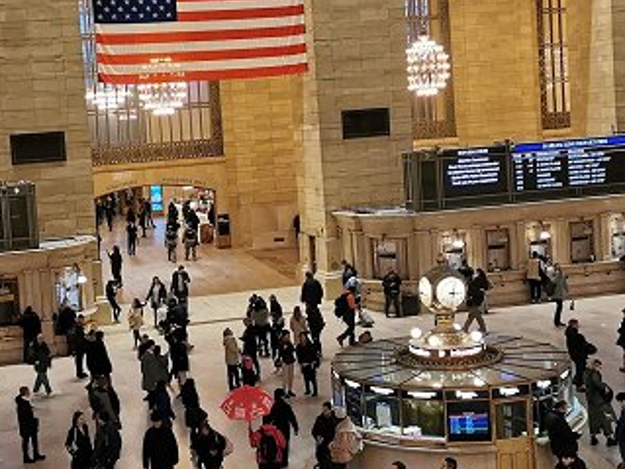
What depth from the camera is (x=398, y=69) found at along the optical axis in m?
21.6

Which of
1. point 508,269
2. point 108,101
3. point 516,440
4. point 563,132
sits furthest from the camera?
point 563,132

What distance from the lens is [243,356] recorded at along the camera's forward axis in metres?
15.2

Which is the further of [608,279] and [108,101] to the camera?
[108,101]

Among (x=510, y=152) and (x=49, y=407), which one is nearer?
(x=49, y=407)

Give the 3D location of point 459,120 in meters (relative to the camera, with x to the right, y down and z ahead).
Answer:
(3.86, -3.04, 29.10)

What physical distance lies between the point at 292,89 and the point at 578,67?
635 centimetres

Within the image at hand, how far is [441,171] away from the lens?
66.7ft

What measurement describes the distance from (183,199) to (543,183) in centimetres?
2087

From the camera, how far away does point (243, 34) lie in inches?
780

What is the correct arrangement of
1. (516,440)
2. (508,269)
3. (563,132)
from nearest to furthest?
(516,440)
(508,269)
(563,132)

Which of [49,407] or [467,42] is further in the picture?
[467,42]

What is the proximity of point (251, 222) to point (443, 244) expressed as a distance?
27.7 feet

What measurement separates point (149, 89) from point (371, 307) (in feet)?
29.1

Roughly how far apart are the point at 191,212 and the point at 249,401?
1862 centimetres

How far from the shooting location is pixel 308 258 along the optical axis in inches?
885

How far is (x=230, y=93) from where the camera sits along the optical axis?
27.2 m

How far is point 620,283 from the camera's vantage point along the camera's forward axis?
70.8 ft

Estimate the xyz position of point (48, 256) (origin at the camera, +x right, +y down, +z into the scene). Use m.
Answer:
(-4.42, 0.37, 17.55)

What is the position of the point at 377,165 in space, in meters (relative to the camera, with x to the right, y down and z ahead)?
(1.26, -1.38, 21.60)

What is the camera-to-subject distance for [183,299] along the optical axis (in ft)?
59.7

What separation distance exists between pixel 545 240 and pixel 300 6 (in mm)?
6451

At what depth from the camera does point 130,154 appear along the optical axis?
26.9 metres
